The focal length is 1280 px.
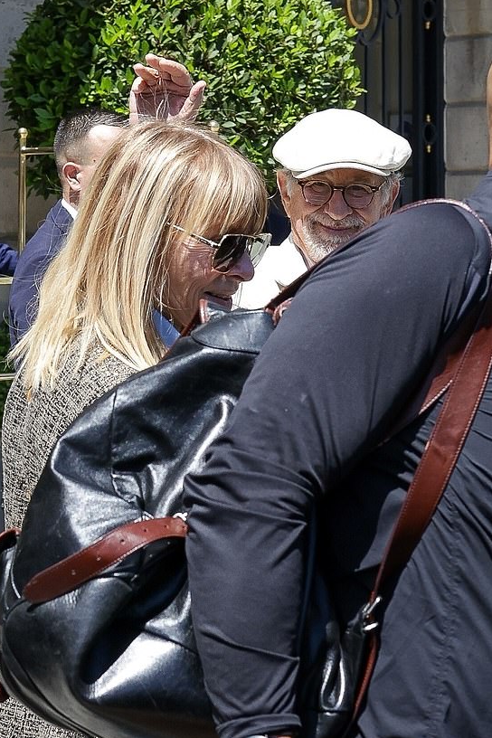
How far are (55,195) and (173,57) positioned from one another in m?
1.20

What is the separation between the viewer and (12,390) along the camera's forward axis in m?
2.19

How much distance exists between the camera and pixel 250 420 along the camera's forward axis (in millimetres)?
1424

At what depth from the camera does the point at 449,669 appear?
4.66 ft

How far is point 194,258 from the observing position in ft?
7.25

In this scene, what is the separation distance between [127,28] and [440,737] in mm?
4589

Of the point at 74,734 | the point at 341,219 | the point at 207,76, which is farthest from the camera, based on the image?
the point at 207,76

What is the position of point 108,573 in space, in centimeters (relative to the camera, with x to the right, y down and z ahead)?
(-16, 24, 148)

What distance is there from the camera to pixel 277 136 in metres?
5.74

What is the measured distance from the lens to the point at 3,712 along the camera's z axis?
215 cm

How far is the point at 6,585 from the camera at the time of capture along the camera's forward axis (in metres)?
1.62

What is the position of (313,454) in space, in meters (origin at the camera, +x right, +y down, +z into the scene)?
(0.07, 0.09, 1.40)

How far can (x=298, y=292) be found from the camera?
57.8 inches

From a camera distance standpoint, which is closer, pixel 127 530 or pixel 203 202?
pixel 127 530

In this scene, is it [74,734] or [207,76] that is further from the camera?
[207,76]

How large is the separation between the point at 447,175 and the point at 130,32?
14.4 feet

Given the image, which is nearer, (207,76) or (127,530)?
(127,530)

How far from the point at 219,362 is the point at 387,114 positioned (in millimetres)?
7612

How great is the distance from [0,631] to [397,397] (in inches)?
22.8

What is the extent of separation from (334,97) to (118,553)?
4.74 m

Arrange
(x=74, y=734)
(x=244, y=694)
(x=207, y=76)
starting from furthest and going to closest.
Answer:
(x=207, y=76) → (x=74, y=734) → (x=244, y=694)

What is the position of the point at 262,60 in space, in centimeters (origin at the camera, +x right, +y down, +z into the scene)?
(7, -137, 569)

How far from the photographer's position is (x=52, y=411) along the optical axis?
206 cm
